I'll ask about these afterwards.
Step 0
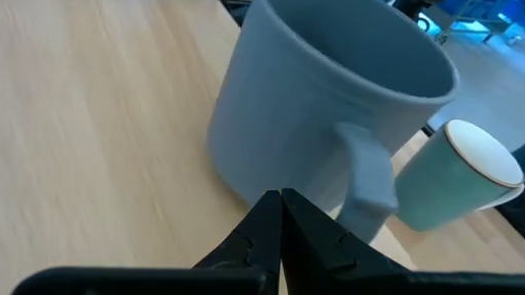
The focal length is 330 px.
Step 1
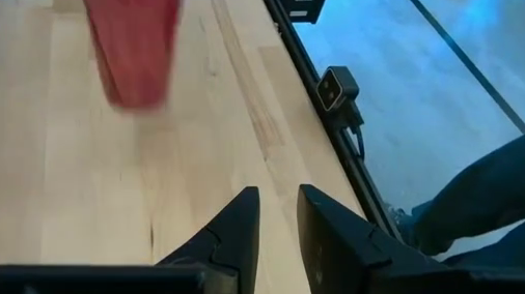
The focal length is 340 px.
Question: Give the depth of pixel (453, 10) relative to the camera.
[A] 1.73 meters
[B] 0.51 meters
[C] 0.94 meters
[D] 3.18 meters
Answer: D

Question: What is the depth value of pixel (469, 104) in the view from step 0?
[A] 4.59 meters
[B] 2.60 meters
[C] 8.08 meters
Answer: B

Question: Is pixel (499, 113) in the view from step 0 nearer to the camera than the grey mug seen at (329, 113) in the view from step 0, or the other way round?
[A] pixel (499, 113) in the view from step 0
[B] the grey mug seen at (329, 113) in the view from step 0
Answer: B

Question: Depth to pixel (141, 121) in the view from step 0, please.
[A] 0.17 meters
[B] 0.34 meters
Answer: A

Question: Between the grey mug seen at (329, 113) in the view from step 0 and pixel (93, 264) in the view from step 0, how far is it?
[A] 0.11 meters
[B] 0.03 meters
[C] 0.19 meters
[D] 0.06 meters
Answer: A

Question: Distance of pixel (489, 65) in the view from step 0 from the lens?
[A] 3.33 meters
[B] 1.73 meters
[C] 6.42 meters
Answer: A

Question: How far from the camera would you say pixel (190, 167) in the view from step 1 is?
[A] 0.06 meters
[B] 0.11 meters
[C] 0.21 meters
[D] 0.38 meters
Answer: D

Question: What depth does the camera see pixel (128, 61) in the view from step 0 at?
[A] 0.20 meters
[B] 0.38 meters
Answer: A

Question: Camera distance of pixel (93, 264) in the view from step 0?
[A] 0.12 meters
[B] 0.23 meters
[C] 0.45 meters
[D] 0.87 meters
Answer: A

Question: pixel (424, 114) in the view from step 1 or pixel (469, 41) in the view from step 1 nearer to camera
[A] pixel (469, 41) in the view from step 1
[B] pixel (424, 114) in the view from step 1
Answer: B

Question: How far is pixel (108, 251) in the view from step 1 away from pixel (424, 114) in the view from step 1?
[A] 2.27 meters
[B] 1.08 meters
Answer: A

